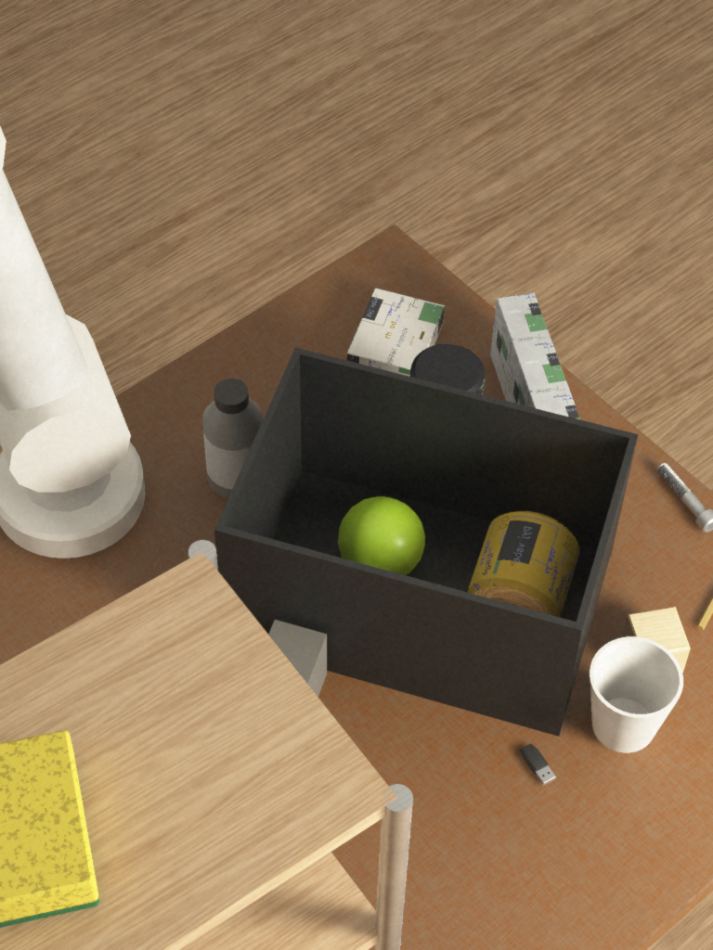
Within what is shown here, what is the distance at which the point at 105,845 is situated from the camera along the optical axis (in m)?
1.054

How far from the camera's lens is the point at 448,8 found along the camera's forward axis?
3.414m

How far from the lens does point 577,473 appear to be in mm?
1582

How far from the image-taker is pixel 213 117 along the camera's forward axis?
3232 millimetres

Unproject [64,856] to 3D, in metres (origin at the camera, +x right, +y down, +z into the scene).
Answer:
(-0.161, 0.211, 1.016)

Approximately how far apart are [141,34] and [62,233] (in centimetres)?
50.9

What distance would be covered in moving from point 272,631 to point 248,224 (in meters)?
1.648

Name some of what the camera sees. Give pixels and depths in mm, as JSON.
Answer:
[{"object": "bottle", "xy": [228, 433], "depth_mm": 1617}, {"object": "jar", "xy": [526, 562], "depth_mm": 1551}]

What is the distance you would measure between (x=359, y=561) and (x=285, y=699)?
1.591ft

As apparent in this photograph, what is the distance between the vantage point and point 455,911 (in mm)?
1455

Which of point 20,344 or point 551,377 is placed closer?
point 20,344

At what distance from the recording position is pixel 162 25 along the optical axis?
11.070 ft

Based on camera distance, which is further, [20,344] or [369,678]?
[369,678]

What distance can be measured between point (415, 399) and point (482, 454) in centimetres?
8.1

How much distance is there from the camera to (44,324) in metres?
1.447

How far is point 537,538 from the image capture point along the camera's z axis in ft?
5.137

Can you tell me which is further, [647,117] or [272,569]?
[647,117]

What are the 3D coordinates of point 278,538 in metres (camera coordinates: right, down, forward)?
(-0.070, 0.057, 1.661)
